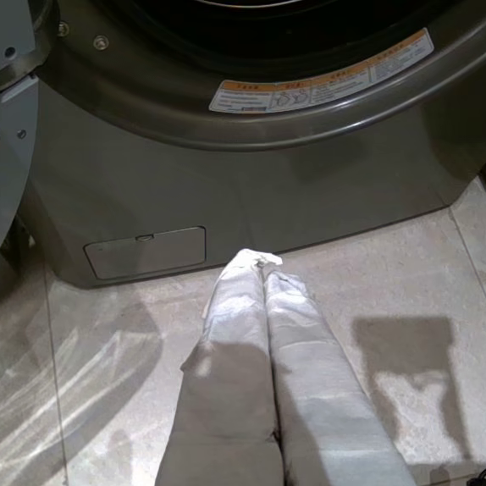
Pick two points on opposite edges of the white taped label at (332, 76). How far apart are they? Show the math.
Actual span ≈ 23.6 cm
Endpoints: (210, 108), (431, 51)
Span in the image = √((431 − 210)² + (108 − 51)²) = 228 px
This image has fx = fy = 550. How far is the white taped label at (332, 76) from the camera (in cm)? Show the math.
Distance = focal length × actual span ÷ span in the image = 550 × 23.6 ÷ 228 = 56.9 cm
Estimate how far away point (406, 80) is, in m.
0.578
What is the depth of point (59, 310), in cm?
82.3
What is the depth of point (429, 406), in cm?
77.4
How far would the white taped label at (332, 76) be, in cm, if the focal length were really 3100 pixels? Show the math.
Distance = focal length × actual span ÷ span in the image = 3100 × 23.6 ÷ 228 = 320.9 cm
